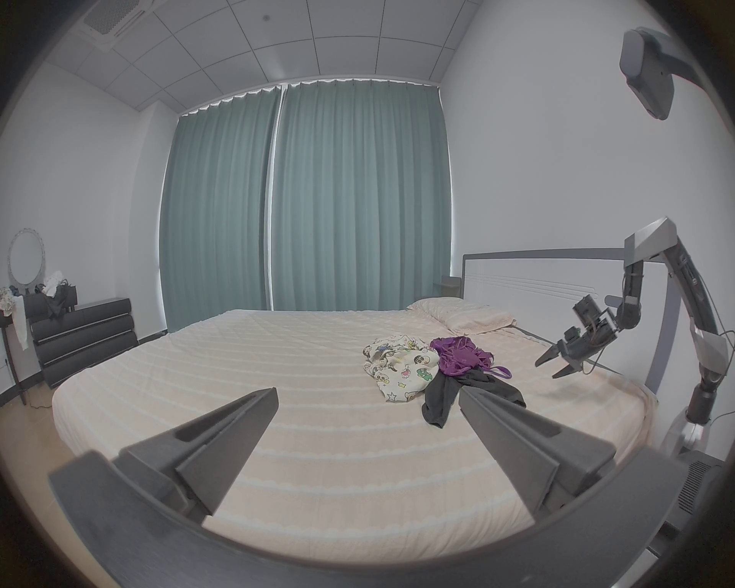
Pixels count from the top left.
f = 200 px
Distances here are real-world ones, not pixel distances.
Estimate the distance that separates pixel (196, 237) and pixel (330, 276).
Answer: around 1.59 meters
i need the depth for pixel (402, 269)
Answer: around 1.89 meters
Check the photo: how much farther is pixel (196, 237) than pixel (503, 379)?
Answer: around 1.17 meters
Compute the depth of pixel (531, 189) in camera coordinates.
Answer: around 0.80 meters
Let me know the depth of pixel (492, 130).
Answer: around 1.01 meters
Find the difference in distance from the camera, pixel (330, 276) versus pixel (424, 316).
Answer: around 0.55 meters
